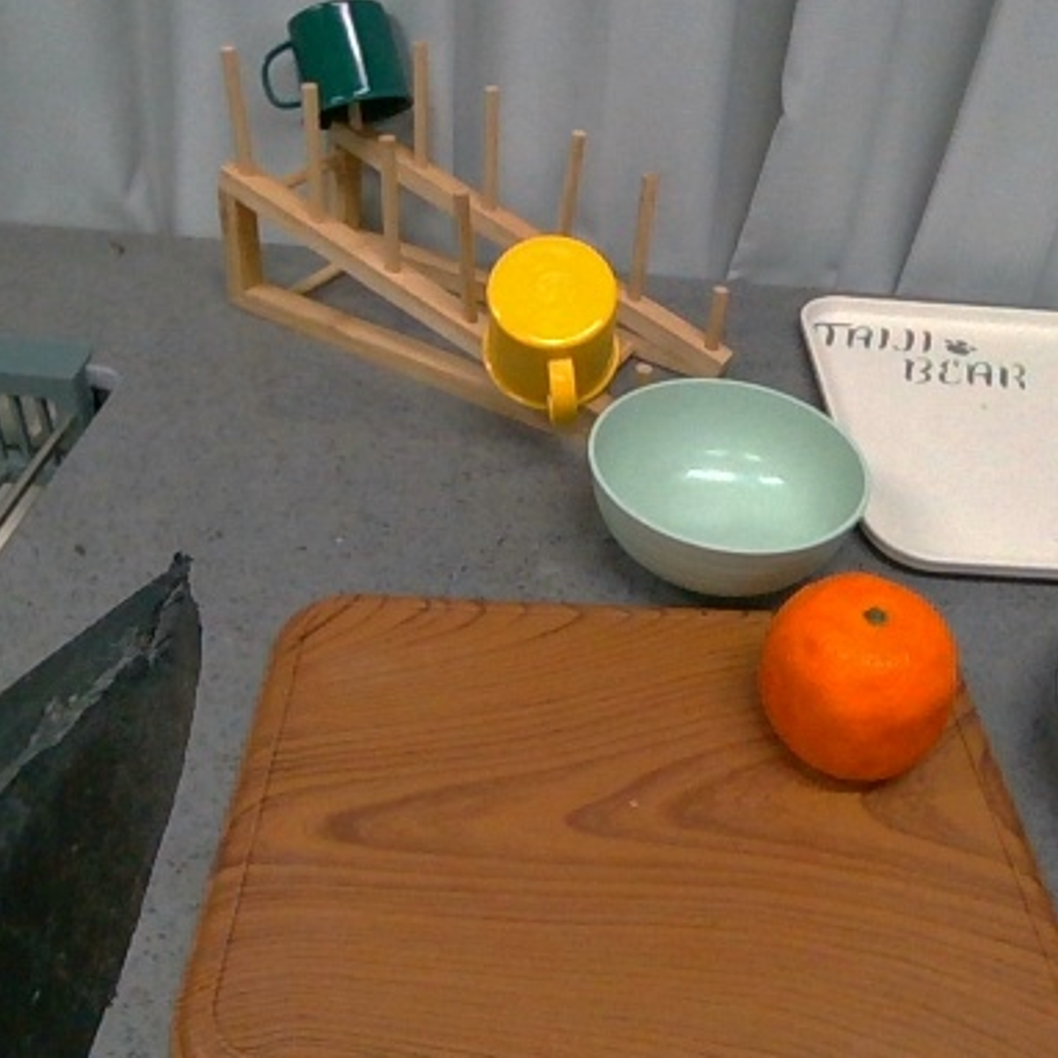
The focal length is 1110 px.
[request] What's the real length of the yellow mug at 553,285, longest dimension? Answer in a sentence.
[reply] It comes to about 9.5 centimeters.
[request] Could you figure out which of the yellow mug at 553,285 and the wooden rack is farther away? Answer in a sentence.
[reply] The wooden rack is deeper.
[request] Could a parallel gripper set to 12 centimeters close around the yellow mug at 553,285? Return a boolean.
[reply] true
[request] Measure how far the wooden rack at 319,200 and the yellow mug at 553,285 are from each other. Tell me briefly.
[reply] Close to 20.4 centimeters.
